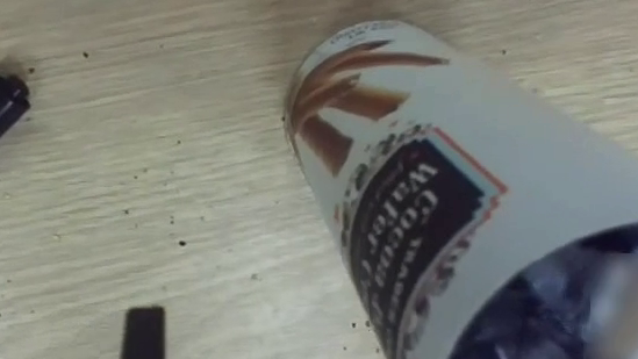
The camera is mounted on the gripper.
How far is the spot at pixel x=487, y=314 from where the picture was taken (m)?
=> 0.139 metres, roughly.
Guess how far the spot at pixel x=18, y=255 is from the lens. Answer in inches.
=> It's about 12.6 inches away.
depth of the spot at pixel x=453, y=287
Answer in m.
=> Approximately 0.144 metres.
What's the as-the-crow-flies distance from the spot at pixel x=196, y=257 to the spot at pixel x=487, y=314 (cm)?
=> ~20.5 centimetres
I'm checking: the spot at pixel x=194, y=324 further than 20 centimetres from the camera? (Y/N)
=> Y
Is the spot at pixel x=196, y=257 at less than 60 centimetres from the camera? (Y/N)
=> Y
